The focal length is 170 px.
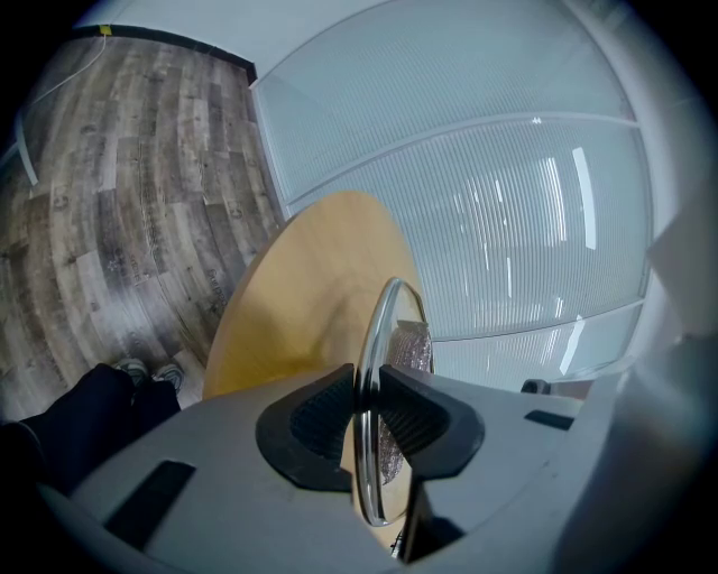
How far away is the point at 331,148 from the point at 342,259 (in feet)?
2.938

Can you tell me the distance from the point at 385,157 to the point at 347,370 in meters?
0.904

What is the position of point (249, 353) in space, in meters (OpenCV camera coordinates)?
(-0.070, 0.042, 0.090)

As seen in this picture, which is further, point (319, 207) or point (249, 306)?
point (319, 207)

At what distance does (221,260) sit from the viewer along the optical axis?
61.6 cm

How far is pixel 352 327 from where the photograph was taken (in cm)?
20.5

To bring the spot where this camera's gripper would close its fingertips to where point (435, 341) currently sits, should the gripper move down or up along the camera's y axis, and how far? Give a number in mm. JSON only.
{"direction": "down", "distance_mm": 272}

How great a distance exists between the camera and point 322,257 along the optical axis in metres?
0.171

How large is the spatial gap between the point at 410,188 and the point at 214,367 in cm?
87.1

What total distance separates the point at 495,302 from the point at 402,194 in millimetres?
715

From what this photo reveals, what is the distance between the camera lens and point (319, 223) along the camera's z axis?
0.172m

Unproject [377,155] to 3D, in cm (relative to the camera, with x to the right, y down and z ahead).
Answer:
(7.4, -63.4, 69.3)

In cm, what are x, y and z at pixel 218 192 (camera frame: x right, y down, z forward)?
(-69.1, -45.3, 60.2)

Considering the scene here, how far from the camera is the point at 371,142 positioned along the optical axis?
2.220ft

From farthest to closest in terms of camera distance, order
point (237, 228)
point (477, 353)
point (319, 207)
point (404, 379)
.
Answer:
point (477, 353)
point (237, 228)
point (319, 207)
point (404, 379)

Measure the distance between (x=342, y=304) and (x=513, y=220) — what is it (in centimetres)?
86.6

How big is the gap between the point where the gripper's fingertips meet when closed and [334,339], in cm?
7.0

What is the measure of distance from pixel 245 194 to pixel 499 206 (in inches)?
49.82

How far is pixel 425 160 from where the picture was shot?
639 millimetres

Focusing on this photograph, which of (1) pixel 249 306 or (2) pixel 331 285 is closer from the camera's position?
(1) pixel 249 306

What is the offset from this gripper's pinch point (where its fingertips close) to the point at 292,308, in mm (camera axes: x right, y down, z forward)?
(-63, -36, 17)

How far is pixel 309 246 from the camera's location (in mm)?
155

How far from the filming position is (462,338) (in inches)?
33.97

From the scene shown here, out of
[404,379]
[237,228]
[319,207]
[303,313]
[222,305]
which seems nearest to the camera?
[404,379]

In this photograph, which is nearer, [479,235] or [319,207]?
[319,207]

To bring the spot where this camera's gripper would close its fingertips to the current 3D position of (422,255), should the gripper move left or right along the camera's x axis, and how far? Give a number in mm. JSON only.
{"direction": "right", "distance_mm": 289}

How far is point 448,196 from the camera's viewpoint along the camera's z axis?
665 mm
